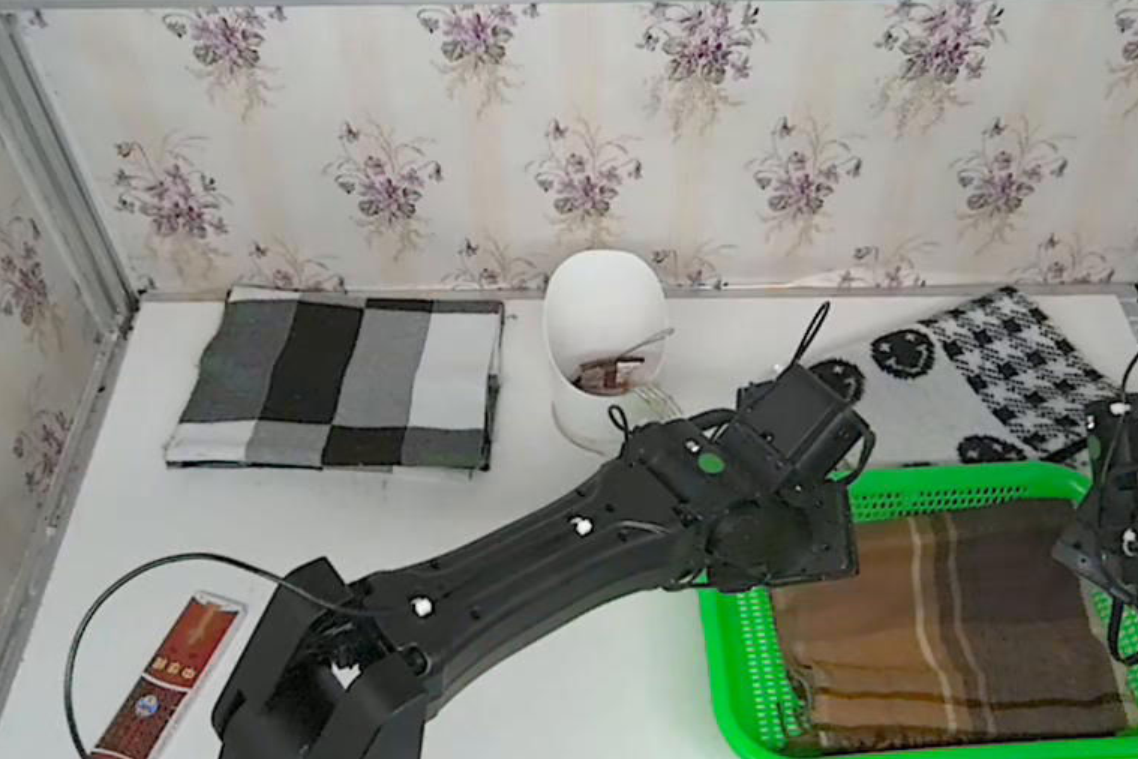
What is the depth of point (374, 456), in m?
1.07
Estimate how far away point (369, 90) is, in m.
1.07
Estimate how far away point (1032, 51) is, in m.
1.06
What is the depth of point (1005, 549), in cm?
95.0
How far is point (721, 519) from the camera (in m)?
0.60
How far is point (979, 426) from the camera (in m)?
1.06
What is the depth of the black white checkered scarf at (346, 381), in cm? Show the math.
Edge pixels: (197, 381), (495, 381)
Physical size ≈ 31.0 cm
Size in pixels = 495 − 197 = 298 px
Focal length ≈ 1100 px
Depth = focal length × physical size / size in pixels = 1100 × 31.0 / 298 = 114.4 cm
